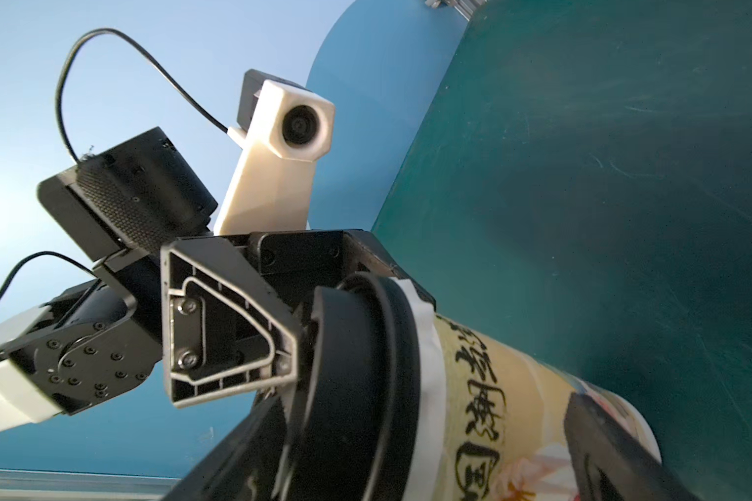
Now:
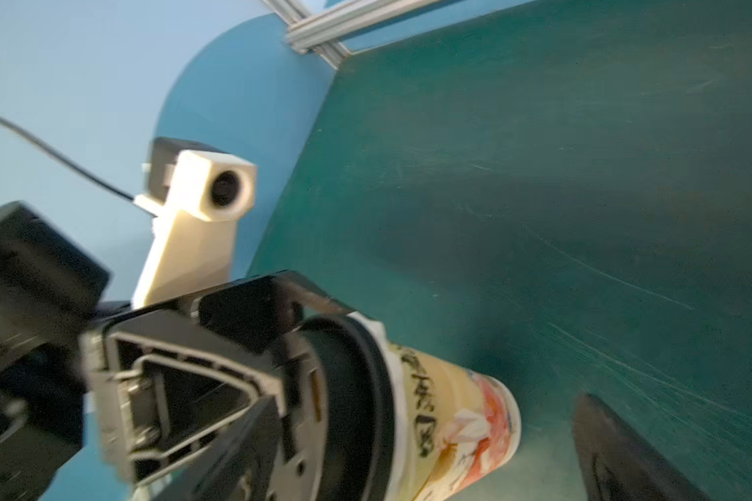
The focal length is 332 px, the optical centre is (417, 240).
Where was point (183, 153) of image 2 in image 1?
[265, 84]
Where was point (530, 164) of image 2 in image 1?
[729, 97]
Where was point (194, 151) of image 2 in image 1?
[273, 82]
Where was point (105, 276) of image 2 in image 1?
[211, 205]
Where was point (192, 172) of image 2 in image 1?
[268, 103]
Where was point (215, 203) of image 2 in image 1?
[290, 140]
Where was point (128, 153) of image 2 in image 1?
hidden
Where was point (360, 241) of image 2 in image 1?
[473, 205]
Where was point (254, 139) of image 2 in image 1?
[384, 101]
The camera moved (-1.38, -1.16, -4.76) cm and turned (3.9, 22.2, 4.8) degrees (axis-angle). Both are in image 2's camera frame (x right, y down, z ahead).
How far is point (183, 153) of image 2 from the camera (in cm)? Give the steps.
Match in image 1: (265, 84)
Lens distortion: small, but non-square pixels can throw off triangulation
Depth ≈ 17.1 cm
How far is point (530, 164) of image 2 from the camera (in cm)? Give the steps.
Match in image 1: (729, 97)
Lens distortion: small, but non-square pixels can throw off triangulation
Depth ≈ 32.3 cm
